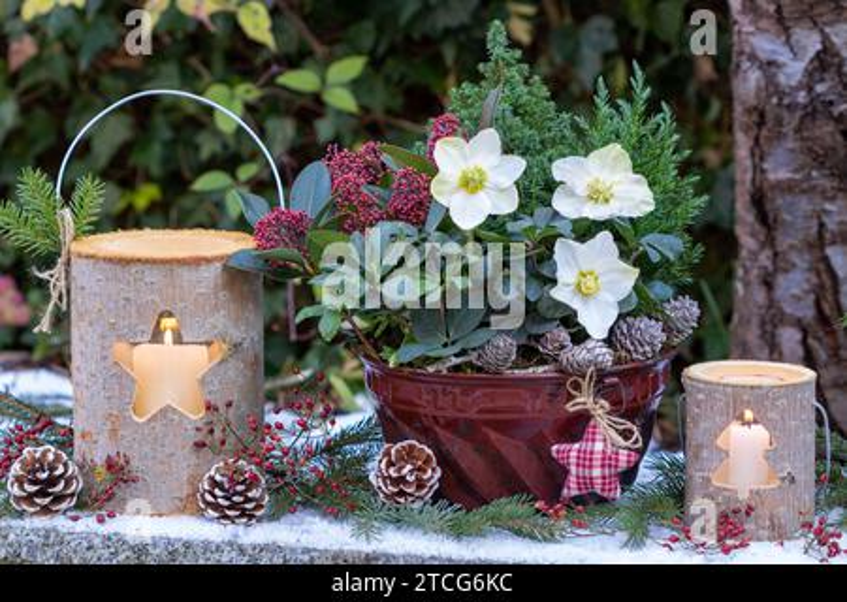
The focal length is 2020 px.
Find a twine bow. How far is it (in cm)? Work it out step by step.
Pixel: (57, 271)
Edges: (47, 332), (68, 209)
Apparent size = sqrt((68 - 47)^2 + (332 - 209)^2) = 125 px
Real size: about 9.7 cm
Distance from the camera = focal length * real size / apparent size = 2020 * 9.7 / 125 = 156.8 cm
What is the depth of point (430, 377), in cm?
149.3
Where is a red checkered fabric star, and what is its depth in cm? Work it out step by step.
Pixel: (593, 465)
Edges: (554, 458), (633, 465)
Apparent size = sqrt((633 - 554)^2 + (465 - 458)^2) = 79 px
Real size: about 5.9 cm
Distance from the camera = focal length * real size / apparent size = 2020 * 5.9 / 79 = 150.9 cm
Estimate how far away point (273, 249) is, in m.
1.505
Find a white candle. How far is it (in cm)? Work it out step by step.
Pixel: (168, 373)
Edges: (134, 377), (221, 358)
Apparent size = sqrt((221 - 134)^2 + (377 - 358)^2) = 89 px
Real size: about 6.8 cm
Distance from the camera = focal length * real size / apparent size = 2020 * 6.8 / 89 = 154.3 cm
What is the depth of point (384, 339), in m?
1.565
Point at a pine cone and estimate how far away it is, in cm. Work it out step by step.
Pixel: (44, 482)
Edges: (8, 488), (79, 476)
Apparent size = sqrt((79 - 8)^2 + (488 - 476)^2) = 72 px
Real size: about 5.5 cm
Distance from the camera = focal length * real size / apparent size = 2020 * 5.5 / 72 = 154.3 cm
